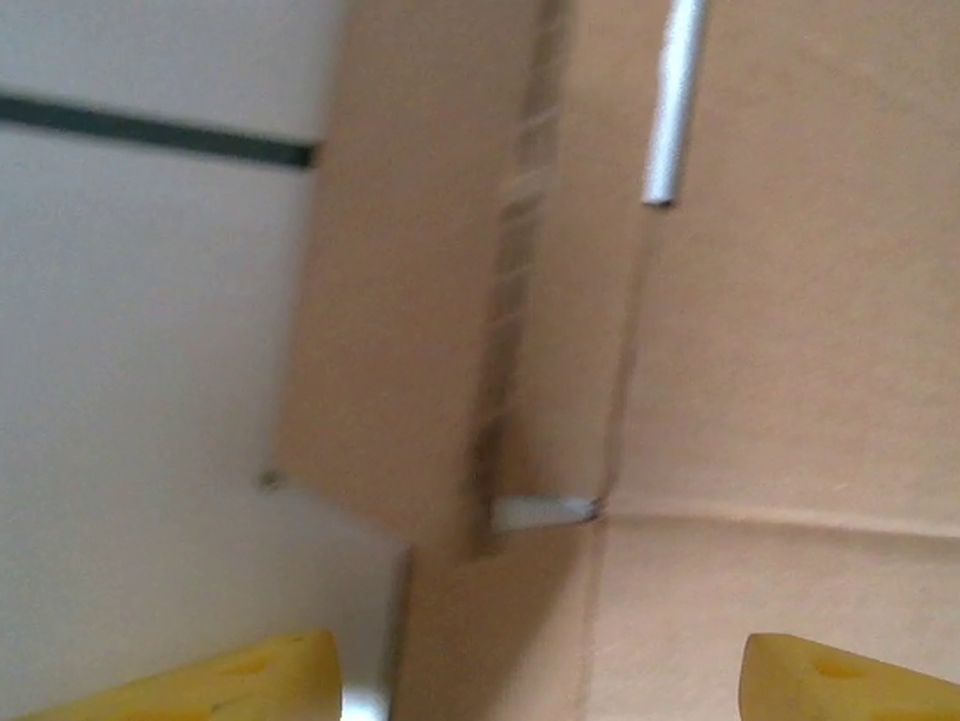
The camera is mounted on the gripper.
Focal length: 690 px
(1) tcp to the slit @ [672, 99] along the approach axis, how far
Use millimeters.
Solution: 60mm
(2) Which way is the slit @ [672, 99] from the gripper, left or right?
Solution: right
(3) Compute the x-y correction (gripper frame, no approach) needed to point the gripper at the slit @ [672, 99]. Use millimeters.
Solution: right by 23mm, up by 69mm
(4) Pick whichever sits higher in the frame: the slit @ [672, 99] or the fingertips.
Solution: the slit @ [672, 99]
